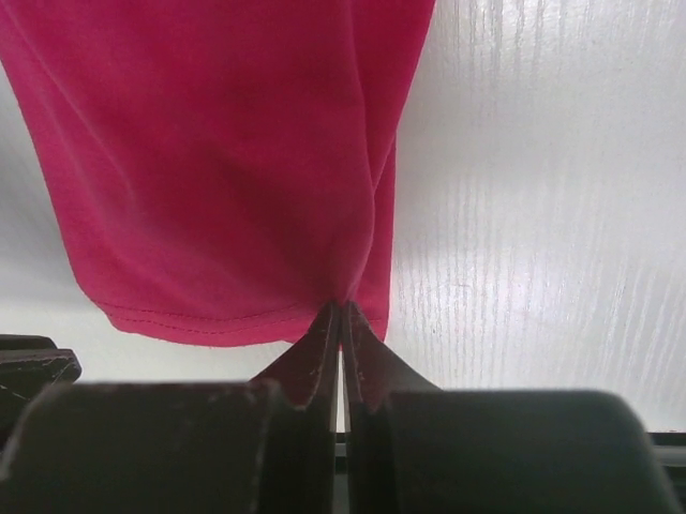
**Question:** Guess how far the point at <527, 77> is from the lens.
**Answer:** The camera is 12cm from the point at <527, 77>.

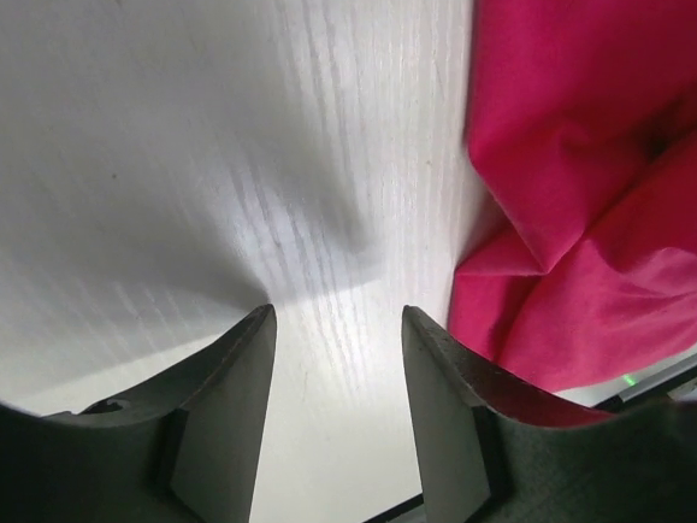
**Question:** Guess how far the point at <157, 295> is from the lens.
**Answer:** The camera is 13cm from the point at <157, 295>.

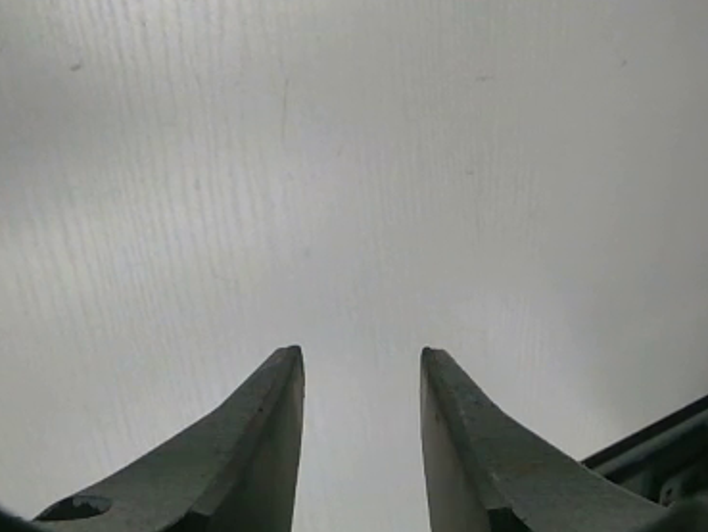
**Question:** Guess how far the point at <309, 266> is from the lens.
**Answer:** The camera is 32cm from the point at <309, 266>.

